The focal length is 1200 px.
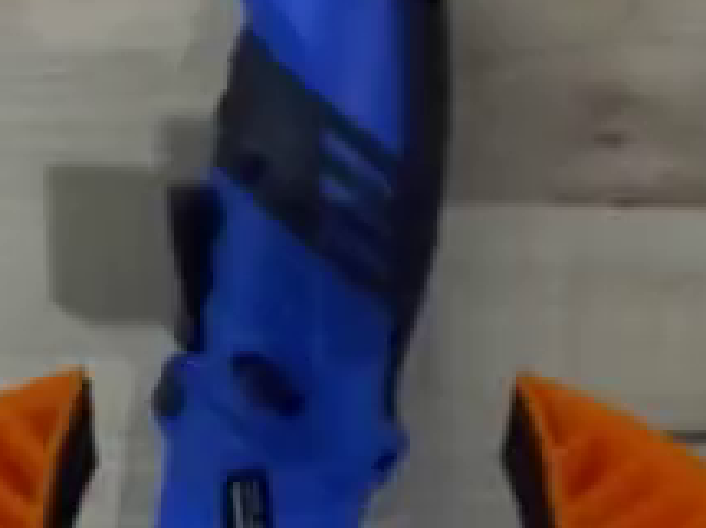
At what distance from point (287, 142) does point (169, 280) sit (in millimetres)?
59

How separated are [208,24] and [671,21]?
99 millimetres

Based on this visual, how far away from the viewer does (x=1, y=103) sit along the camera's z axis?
26.0 centimetres

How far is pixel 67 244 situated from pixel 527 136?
0.106m

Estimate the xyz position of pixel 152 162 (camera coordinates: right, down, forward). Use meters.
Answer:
(-0.045, -0.022, 0.267)

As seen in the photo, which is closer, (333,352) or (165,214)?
(333,352)

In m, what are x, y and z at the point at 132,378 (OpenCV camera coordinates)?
(-0.053, 0.027, 0.283)

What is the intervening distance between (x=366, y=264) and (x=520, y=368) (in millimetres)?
67

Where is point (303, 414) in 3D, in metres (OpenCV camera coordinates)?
(-0.010, 0.031, 0.246)

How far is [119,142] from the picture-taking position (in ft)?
0.870

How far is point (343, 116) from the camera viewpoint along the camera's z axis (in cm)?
23.2

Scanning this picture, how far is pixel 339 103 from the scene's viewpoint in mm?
231

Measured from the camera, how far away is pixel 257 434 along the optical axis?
246 millimetres

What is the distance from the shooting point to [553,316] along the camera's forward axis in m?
0.288

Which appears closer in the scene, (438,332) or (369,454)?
(369,454)

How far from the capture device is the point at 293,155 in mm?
233

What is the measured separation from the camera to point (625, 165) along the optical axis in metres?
0.278

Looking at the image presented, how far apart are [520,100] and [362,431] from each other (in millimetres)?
81

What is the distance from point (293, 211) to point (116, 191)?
0.174 ft

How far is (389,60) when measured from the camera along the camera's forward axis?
0.231m
